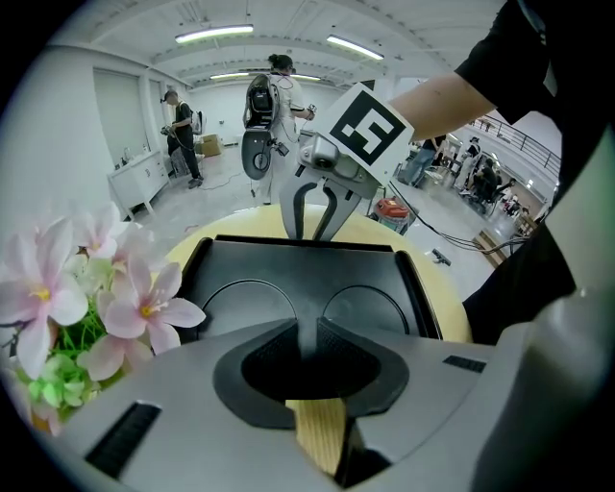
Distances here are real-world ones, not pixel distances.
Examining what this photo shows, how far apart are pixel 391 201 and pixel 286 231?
125.7cm

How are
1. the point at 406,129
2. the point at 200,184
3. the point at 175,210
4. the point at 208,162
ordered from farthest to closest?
1. the point at 208,162
2. the point at 200,184
3. the point at 175,210
4. the point at 406,129

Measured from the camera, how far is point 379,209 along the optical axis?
1.138 m

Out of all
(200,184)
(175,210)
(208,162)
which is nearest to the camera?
(175,210)

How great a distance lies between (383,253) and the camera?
0.143 m

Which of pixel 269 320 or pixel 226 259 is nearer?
pixel 269 320

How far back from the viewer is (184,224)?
139.6cm

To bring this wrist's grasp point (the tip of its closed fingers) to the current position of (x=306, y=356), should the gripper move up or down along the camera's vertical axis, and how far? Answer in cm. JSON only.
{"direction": "down", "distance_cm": 2.7}

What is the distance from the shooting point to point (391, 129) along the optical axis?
9.9 cm

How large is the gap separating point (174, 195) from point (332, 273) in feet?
9.738

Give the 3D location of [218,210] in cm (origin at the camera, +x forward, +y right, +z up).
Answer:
(160.0, -105.9, 45.9)

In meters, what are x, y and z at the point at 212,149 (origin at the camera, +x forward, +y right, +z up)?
(3.533, -2.846, 3.057)

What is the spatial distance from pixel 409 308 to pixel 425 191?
4054 millimetres

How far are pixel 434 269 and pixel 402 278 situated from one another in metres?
0.227

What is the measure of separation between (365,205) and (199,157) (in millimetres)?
3589

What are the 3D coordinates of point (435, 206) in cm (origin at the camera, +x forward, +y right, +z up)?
(238.1, 271.9, 88.5)

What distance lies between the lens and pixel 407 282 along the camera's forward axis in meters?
0.127

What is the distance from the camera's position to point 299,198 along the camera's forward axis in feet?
0.607

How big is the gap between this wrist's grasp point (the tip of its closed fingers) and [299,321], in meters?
0.014

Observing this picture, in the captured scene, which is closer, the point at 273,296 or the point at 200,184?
the point at 273,296

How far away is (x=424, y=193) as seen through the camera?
2.734 m

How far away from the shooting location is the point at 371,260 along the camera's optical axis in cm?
13.7

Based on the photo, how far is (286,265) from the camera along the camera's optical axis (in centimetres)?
12.9

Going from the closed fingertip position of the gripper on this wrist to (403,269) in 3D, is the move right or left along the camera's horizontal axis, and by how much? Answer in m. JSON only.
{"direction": "right", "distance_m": 0.093}

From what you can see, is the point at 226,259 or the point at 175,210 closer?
the point at 226,259

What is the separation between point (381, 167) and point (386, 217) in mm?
1152

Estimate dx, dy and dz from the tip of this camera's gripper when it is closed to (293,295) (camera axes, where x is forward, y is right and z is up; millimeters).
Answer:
(6, -18, 15)
